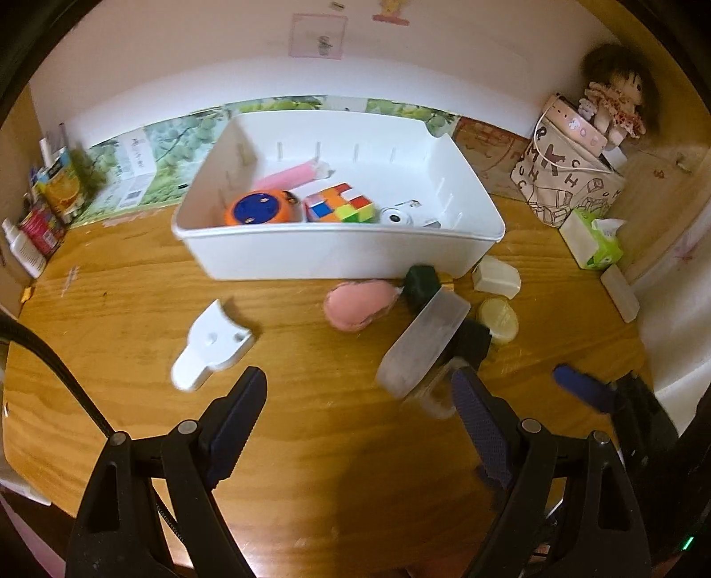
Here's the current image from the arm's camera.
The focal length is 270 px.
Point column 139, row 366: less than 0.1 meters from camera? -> Nope
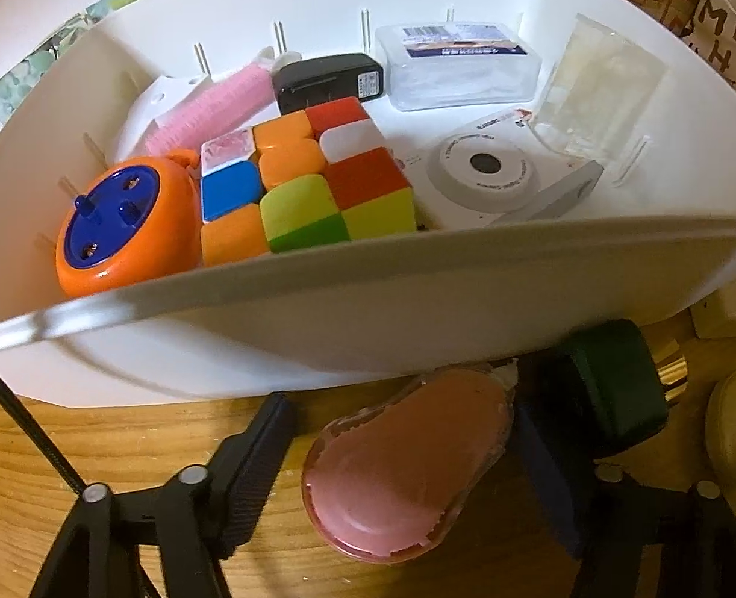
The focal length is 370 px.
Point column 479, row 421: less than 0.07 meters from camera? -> Nope
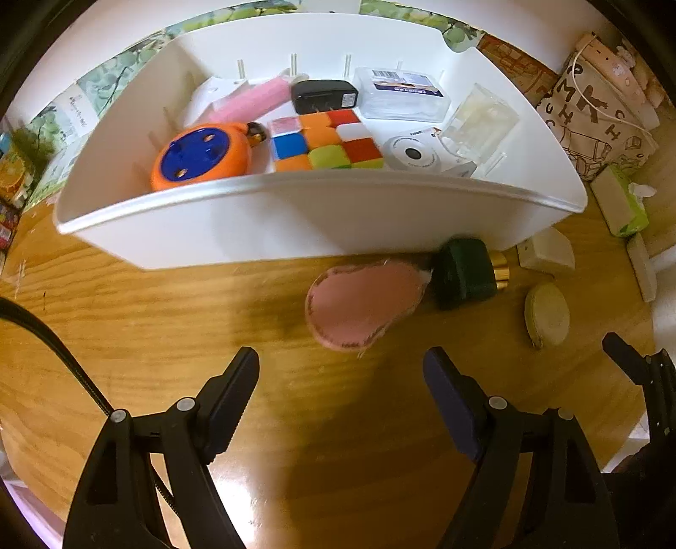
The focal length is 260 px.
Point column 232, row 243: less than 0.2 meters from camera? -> Yep
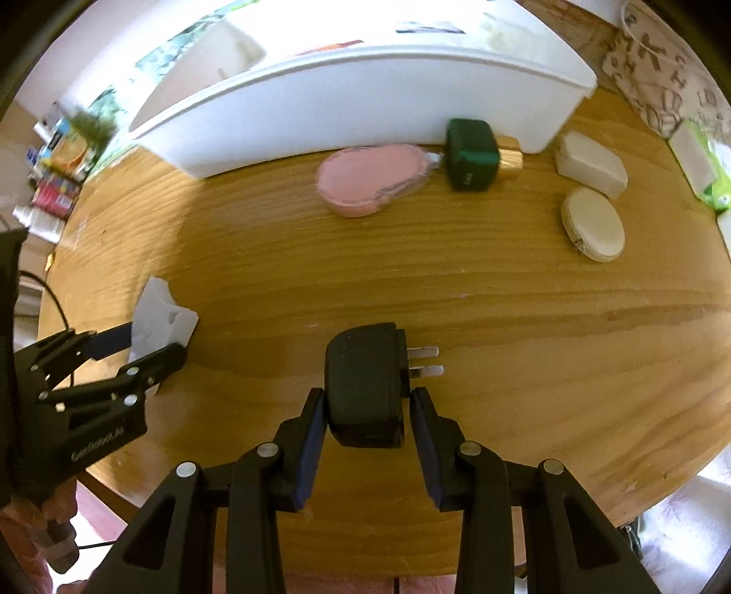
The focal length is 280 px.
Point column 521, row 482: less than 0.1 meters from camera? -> Yep
